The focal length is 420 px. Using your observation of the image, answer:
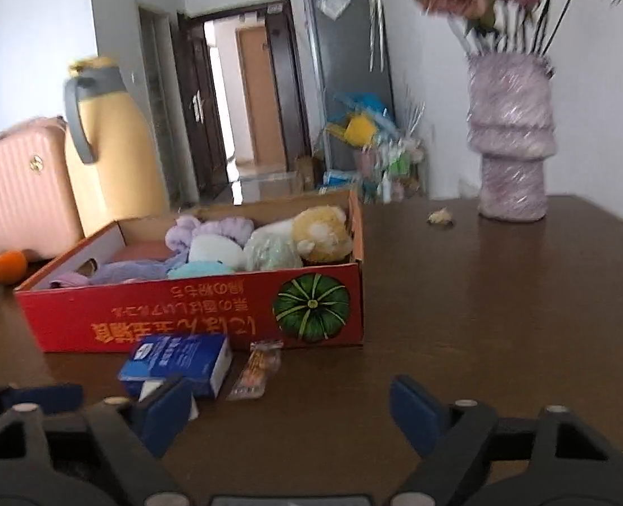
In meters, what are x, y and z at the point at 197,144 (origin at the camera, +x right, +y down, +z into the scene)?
(-1.188, -1.156, 4.194)

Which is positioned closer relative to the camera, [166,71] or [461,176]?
[461,176]

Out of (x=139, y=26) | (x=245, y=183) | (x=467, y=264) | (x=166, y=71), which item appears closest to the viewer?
(x=467, y=264)

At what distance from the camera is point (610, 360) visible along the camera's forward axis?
0.252m

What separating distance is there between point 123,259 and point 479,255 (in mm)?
437

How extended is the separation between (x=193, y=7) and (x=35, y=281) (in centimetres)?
484.0

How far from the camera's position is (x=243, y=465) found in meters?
0.220

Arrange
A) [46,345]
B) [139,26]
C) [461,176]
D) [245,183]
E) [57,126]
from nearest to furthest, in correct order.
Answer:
[46,345]
[57,126]
[461,176]
[139,26]
[245,183]

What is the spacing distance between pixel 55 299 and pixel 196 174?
13.198 ft

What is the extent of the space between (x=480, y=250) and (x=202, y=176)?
4116 mm

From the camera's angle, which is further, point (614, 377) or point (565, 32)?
point (565, 32)

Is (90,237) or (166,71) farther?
(166,71)

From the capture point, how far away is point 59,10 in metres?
2.229

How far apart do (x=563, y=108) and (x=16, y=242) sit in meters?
1.052

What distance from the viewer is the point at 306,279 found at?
30.2 centimetres

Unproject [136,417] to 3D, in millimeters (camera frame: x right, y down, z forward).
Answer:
(-44, 41, 92)

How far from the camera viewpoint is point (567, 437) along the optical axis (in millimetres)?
74

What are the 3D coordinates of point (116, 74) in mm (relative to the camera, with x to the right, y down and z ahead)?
(-283, -270, 530)

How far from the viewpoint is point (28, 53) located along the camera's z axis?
2332 millimetres

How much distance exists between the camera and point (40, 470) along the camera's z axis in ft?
0.173

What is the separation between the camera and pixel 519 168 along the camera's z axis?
52.3 cm

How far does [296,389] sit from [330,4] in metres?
3.067

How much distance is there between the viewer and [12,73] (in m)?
2.379
